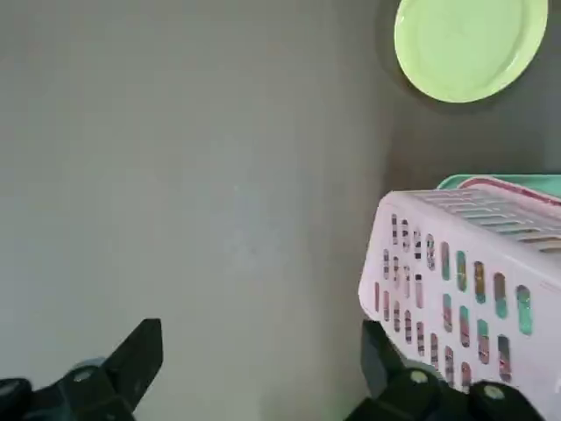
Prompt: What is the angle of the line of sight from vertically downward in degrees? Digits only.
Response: 16

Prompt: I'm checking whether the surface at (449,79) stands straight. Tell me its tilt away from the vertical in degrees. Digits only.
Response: 82

